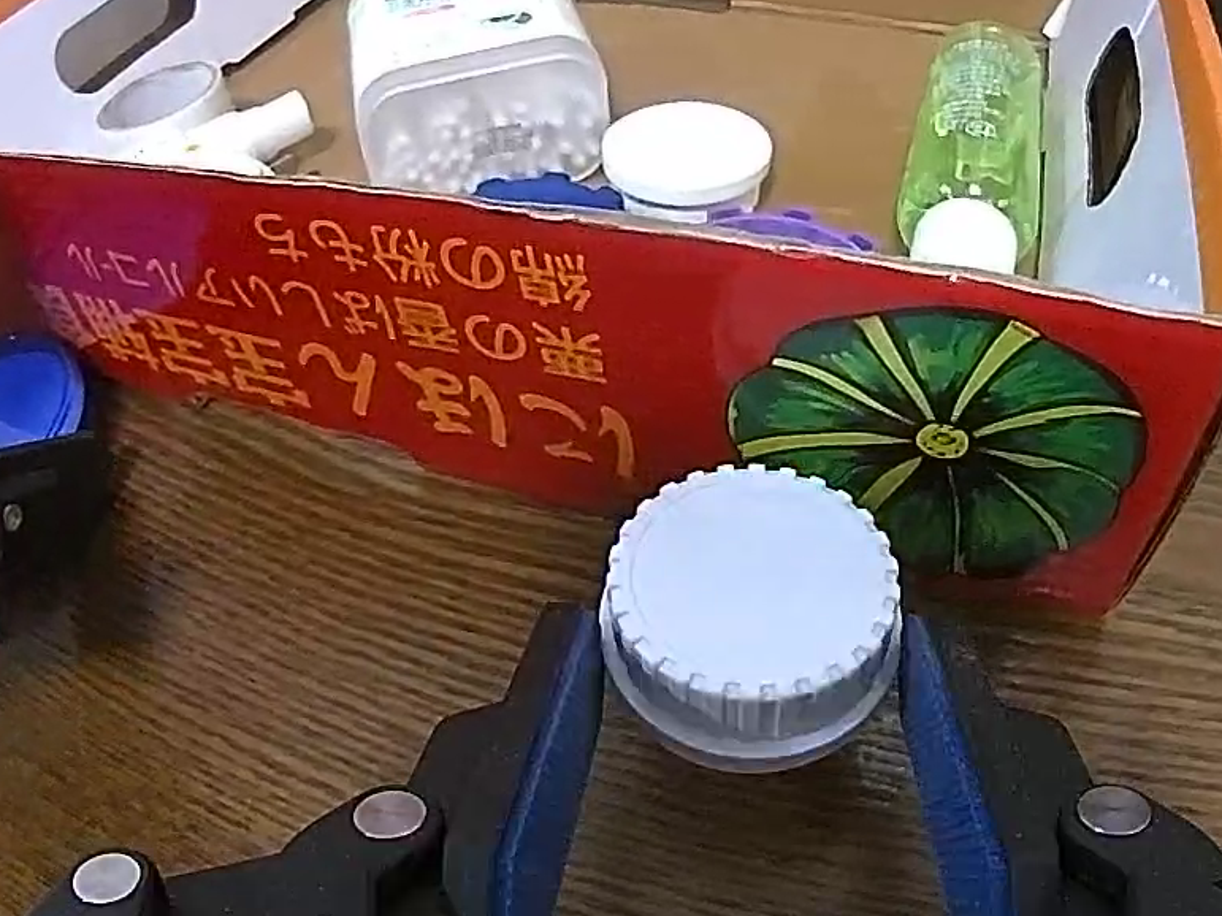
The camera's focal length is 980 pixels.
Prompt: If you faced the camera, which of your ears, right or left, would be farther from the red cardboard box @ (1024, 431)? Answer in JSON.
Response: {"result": "right"}

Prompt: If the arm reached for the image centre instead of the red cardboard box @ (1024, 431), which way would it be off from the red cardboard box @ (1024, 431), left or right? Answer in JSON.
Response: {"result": "left"}

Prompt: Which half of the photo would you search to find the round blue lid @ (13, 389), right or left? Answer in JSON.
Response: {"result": "left"}

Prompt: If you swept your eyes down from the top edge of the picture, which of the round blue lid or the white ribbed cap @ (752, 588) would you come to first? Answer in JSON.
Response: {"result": "the round blue lid"}

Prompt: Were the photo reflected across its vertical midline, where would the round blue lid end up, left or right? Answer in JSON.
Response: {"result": "right"}

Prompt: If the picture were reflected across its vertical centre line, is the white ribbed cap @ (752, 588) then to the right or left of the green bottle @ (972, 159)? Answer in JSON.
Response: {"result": "right"}

